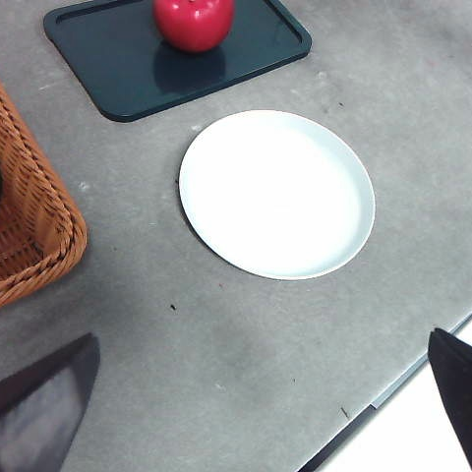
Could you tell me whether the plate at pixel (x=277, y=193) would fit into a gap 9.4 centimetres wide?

No

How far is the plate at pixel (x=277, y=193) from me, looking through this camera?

The image puts the plate at pixel (x=277, y=193) at a depth of 43.0 centimetres.

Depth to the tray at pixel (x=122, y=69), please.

The tray at pixel (x=122, y=69) appears at a camera distance of 46.2 centimetres.

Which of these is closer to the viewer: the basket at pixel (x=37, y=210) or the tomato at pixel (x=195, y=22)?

Looking at the basket at pixel (x=37, y=210) and the tomato at pixel (x=195, y=22), what sits nearer the lens is the basket.

